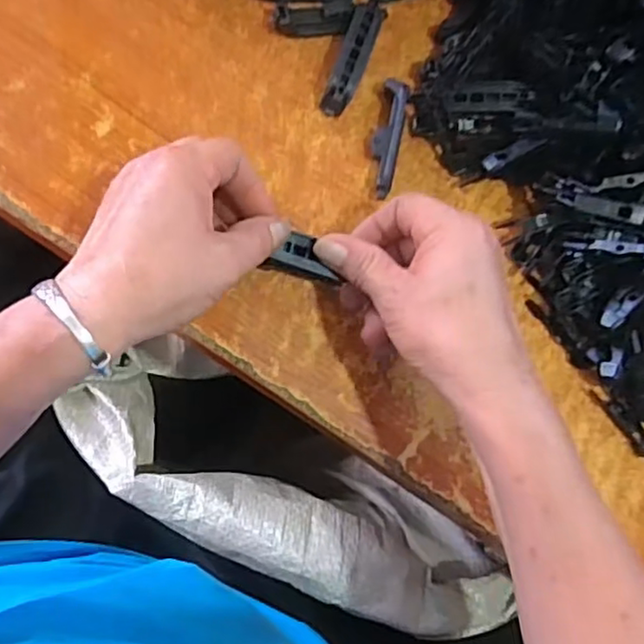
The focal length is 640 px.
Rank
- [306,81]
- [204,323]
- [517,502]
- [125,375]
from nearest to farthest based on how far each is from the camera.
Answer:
[517,502]
[204,323]
[306,81]
[125,375]

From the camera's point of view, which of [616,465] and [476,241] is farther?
[616,465]

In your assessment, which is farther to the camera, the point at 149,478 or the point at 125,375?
the point at 125,375

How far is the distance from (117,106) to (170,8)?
0.073 meters

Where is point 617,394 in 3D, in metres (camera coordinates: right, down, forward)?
(0.180, 0.046, 0.423)

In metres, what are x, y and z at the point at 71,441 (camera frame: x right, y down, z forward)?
(-0.181, 0.087, 0.441)

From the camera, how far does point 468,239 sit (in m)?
0.321

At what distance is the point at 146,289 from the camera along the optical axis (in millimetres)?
269

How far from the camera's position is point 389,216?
14.08 inches

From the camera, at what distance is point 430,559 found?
50.2 cm

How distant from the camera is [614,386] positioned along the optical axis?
42.1 cm

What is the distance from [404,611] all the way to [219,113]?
352mm

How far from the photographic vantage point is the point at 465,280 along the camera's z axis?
1.025ft

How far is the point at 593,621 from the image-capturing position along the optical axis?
0.947 ft

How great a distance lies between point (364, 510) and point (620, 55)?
37.3 cm

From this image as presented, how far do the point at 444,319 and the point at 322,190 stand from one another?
0.132 meters

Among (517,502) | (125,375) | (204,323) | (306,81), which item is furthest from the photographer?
(125,375)

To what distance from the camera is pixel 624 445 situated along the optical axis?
0.426 m

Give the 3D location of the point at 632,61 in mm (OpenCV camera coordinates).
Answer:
(175, -149, 398)

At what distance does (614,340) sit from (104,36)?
35.8cm

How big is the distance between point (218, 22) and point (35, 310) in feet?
0.769

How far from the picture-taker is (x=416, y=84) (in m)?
0.428

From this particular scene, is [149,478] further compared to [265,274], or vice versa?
[149,478]
